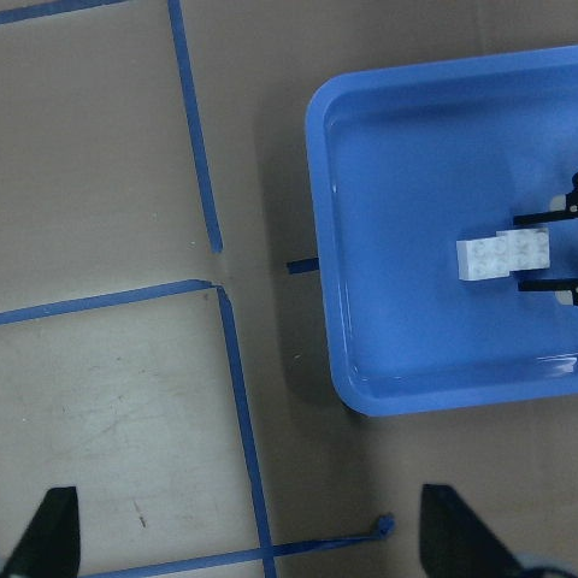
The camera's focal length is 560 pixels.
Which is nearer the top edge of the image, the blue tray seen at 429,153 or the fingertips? the blue tray seen at 429,153
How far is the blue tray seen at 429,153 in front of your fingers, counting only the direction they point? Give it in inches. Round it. 12
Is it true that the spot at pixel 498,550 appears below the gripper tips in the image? yes
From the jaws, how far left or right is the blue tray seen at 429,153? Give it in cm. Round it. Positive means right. 17
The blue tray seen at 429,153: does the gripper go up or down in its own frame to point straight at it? up
